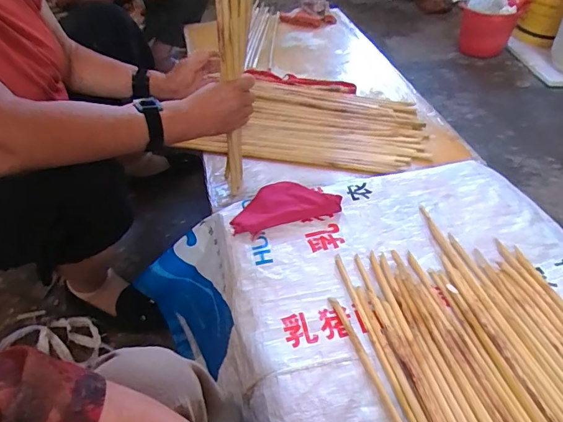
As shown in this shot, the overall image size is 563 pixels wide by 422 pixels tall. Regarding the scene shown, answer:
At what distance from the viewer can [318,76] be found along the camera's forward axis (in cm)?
112.8

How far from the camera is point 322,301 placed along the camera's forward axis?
539 mm

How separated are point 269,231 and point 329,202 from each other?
10.6cm

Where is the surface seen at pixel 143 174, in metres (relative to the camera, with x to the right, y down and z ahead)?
(-0.392, -0.105, 1.191)

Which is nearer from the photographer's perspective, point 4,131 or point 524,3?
point 4,131

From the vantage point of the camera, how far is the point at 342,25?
122.7cm

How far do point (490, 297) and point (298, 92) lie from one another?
67.8 centimetres

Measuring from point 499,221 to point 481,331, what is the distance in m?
0.202

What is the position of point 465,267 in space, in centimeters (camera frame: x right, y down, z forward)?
(24.7, 7.5, 56.2)

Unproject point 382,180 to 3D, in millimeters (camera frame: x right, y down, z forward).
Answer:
(168, -50, 700)

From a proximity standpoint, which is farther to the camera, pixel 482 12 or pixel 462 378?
pixel 482 12

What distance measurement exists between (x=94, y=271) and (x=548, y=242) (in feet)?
2.347

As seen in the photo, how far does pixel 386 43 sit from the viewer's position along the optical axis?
172.5 cm

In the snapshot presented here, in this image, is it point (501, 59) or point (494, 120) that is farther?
point (501, 59)

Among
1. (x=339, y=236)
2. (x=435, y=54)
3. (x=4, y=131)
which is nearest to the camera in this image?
(x=4, y=131)

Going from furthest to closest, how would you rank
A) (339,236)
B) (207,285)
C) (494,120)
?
(494,120) > (207,285) > (339,236)

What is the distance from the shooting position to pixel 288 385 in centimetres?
45.9

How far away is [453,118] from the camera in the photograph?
129.6 cm

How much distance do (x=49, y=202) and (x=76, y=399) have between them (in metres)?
0.373

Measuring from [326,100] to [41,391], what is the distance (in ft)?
2.777

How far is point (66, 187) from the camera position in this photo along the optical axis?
55.1 cm

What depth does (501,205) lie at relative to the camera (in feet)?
2.127

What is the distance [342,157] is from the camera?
2.744 ft
